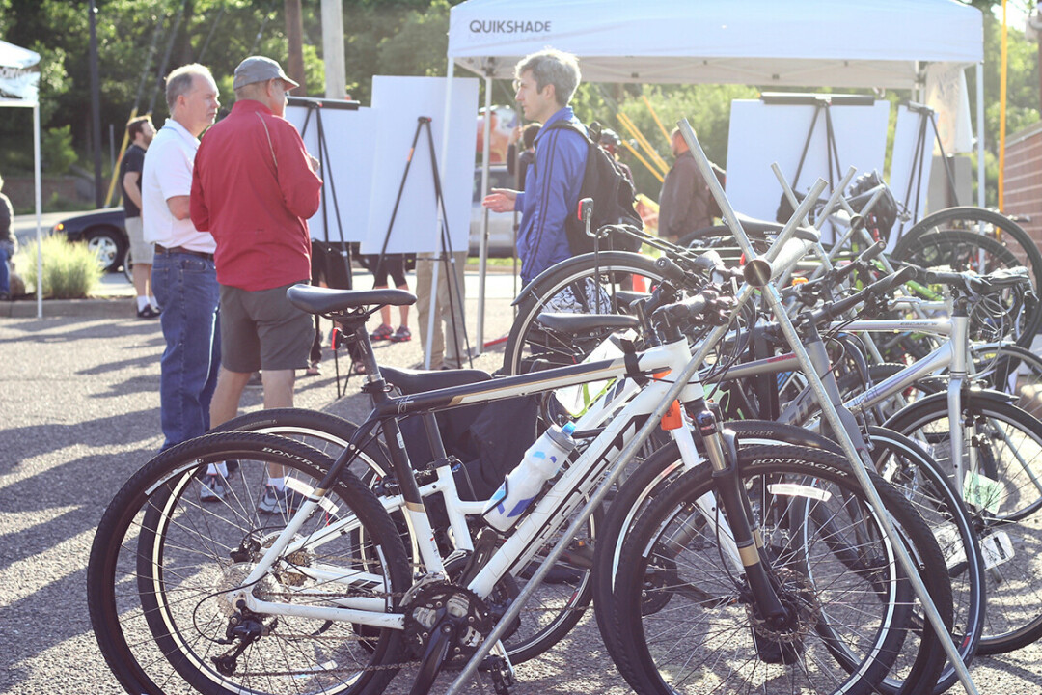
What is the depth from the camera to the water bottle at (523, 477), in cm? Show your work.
Edge pixels: (572, 424), (489, 526)
Actual size parallel to the image plane ≈ 35.0 cm
Apparent size = √((572 − 489)² + (526 − 424)²) = 132 px
Focal length ≈ 1160 px
Depth = focal length × actual size ÷ apparent size = 1160 × 35.0 ÷ 132 = 307.6 cm
